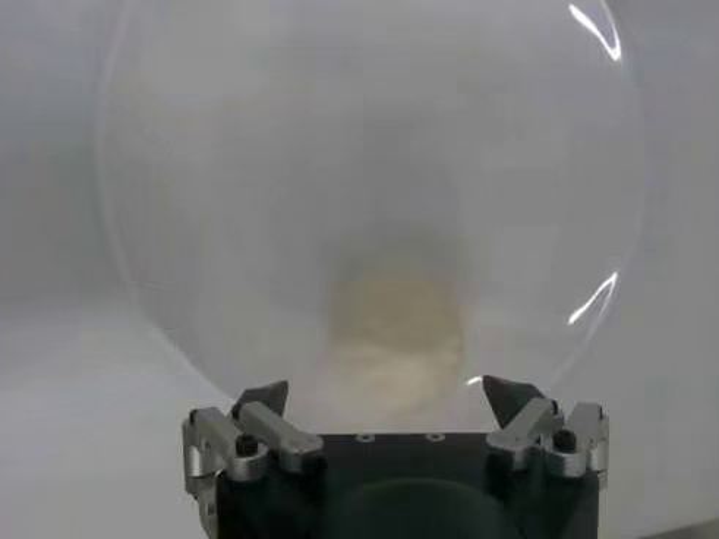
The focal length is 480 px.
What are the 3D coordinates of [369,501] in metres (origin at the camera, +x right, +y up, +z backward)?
(0.003, -0.063, -0.130)

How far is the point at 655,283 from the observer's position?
0.341m

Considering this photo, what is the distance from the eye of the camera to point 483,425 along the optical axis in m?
0.312

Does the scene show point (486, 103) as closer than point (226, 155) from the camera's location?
No

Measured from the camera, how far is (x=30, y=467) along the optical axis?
0.252 m

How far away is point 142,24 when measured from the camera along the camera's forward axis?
22.9 cm

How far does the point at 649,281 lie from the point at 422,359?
0.589ft

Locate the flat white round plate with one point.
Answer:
(188, 176)

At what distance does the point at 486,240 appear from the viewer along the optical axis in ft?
0.989

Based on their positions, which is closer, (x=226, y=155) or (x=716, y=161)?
(x=226, y=155)

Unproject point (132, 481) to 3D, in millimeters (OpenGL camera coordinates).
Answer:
(-126, -117, -265)

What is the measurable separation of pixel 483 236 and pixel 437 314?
57mm

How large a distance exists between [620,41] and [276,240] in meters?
0.237

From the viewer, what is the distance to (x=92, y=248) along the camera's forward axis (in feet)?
0.825

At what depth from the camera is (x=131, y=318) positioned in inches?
10.16

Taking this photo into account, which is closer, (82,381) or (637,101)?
(82,381)

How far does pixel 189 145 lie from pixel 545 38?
0.708ft

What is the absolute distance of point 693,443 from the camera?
0.367 meters
